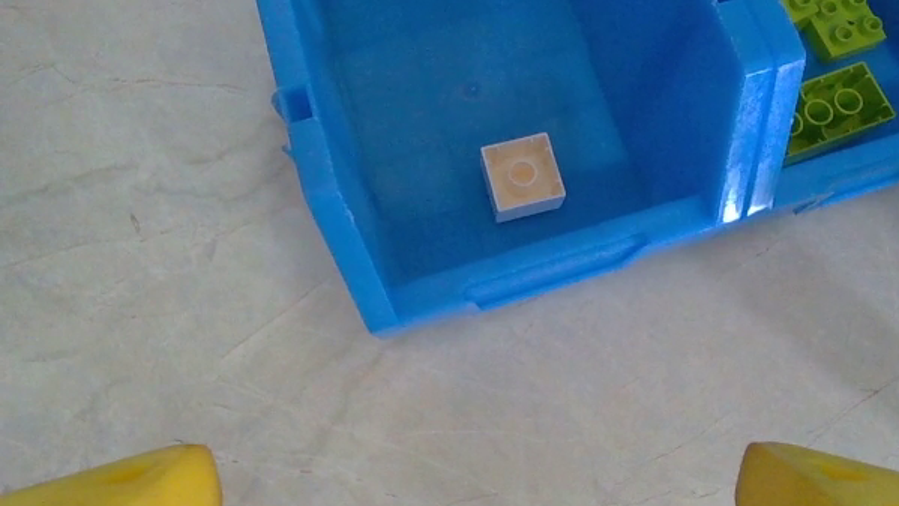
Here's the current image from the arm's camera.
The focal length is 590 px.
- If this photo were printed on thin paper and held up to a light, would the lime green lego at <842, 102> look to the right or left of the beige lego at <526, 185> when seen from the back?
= left
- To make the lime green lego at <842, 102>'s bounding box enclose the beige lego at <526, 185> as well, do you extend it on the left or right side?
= left
